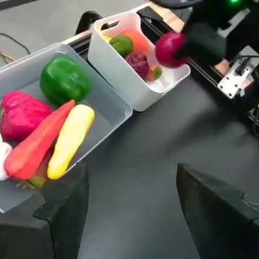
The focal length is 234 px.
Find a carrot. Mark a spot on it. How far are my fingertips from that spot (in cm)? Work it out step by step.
Where the fingertips would meet: pixel (134, 172), depth ≈ 11.0 cm
Carrot: pixel (40, 140), depth ≈ 32.2 cm
Forward = object depth − fingertip depth = 32.2 − 11.0 = 21.2 cm
Right of the fingertips ≈ -11.0 cm
Down from the fingertips ≈ -0.7 cm
Distance = √(forward² + right² + down²) = √(21.2² + (-11.0)² + (-0.7)²) = 23.9 cm
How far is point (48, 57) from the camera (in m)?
0.412
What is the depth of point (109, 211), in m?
0.374
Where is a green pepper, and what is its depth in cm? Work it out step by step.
Location: (64, 80)
Opposite edges: (46, 64), (81, 100)
Span in the image = √((81 − 46)² + (100 − 64)²) = 50 px
Real span ≈ 8.1 cm
Depth = focal length × real span / span in the image = 234 × 8.1 / 50 = 37.9 cm
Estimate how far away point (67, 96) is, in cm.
38.7
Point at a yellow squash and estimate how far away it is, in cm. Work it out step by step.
Location: (69, 140)
Opposite edges: (49, 178), (87, 105)
Span in the image = √((87 − 49)² + (178 − 105)²) = 82 px
Real span ≈ 12.1 cm
Depth = focal length × real span / span in the image = 234 × 12.1 / 82 = 34.5 cm
